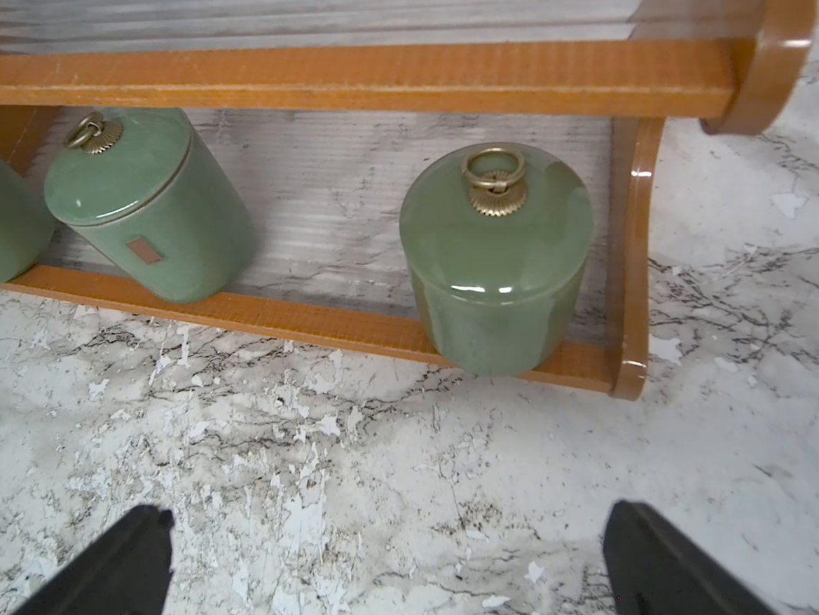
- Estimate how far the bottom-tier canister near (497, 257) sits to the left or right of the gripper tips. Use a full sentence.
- The side-to-side move that centers the gripper on the bottom-tier canister near (497, 257) is 3.8 cm right.
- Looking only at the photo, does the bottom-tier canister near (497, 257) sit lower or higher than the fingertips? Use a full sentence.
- The bottom-tier canister near (497, 257) is higher in the photo.
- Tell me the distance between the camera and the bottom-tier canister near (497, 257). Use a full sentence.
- The bottom-tier canister near (497, 257) lies at roughly 17.2 cm from the camera.
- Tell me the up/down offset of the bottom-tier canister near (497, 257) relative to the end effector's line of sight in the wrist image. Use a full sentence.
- The TCP, moving up or down in the tool frame to center on the bottom-tier canister near (497, 257), needs to go 1.4 cm up.
